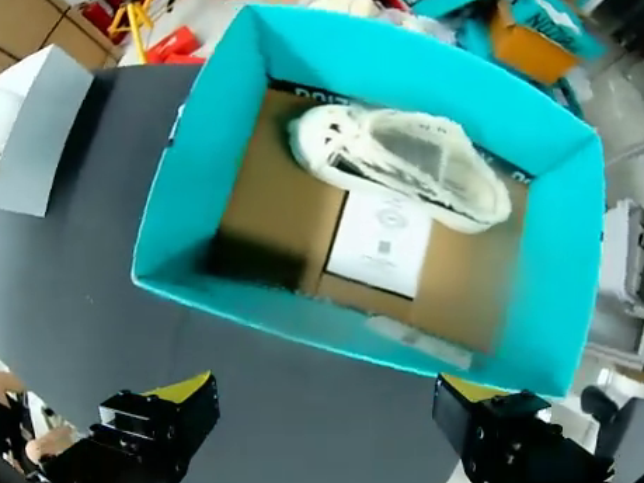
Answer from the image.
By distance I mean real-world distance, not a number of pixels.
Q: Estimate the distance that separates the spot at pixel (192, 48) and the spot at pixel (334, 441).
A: 166.2 centimetres
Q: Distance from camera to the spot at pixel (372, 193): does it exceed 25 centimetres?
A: yes
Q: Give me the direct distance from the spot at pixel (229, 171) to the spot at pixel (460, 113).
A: 27.6 centimetres
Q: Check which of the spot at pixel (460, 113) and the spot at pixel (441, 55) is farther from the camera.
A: the spot at pixel (460, 113)
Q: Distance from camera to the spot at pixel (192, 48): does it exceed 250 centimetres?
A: no
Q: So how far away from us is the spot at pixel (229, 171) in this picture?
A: 33.5 centimetres
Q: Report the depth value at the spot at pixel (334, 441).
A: 32.8 centimetres
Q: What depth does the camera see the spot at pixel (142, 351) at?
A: 34.1 centimetres
